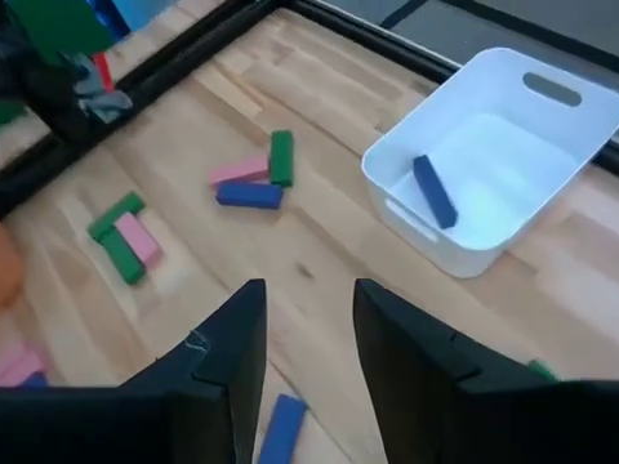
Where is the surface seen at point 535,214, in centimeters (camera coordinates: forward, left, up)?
(37.0, -19.1, 1.5)

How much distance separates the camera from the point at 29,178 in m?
0.54

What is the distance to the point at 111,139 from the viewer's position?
582mm

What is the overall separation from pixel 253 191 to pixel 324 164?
8.8 cm

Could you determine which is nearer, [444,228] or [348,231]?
[444,228]

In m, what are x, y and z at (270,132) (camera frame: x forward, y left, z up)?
(0.528, 0.051, 0.126)

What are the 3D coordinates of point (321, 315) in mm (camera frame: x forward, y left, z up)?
(404, -11, -79)

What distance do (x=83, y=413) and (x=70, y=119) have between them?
0.61 metres

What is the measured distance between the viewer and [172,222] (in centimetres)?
49.0

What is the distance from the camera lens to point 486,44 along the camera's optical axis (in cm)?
168.2

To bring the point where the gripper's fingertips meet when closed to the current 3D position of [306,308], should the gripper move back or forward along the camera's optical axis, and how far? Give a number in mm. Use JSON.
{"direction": "forward", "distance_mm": 299}

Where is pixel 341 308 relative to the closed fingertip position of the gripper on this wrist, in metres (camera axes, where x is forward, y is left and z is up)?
(0.293, -0.027, -0.055)

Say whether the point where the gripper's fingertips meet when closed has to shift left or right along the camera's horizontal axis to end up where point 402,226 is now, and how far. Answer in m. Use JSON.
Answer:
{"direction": "right", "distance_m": 0.082}

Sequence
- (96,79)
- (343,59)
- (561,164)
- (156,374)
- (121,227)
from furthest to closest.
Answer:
1. (96,79)
2. (343,59)
3. (121,227)
4. (561,164)
5. (156,374)

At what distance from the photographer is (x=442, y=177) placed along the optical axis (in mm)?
446

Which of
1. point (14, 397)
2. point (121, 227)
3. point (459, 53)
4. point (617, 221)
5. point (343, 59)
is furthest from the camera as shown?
point (459, 53)

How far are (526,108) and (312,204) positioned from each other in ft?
0.78

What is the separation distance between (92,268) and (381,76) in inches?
16.82

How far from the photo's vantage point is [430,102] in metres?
0.40

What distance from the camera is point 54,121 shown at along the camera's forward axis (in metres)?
0.53

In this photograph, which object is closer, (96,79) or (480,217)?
(480,217)

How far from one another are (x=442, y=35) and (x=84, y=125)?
1.61 m

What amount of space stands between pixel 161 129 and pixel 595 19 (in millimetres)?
1787

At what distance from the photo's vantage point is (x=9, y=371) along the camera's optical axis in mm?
418

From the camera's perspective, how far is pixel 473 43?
5.577 feet

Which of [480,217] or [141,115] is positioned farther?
[141,115]

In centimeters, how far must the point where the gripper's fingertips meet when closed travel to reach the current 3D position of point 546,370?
30.4
